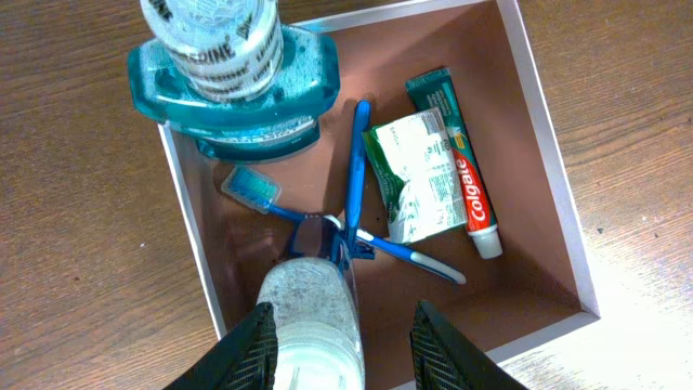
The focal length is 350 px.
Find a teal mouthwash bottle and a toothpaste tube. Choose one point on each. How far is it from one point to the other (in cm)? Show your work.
Teal mouthwash bottle: at (234, 74), depth ≈ 9.2 cm
Toothpaste tube: at (429, 87), depth ≈ 26.4 cm
Difference across the image ≈ 10.4 cm
Depth difference = 26.4 - 9.2 = 17.2 cm
Straight-line distance = sqrt(difference across the image^2 + depth difference^2) = sqrt(10.4^2 + 17.2^2) = 20.1 cm
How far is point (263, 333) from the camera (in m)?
0.08
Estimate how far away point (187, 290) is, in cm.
24.5
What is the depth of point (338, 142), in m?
0.26
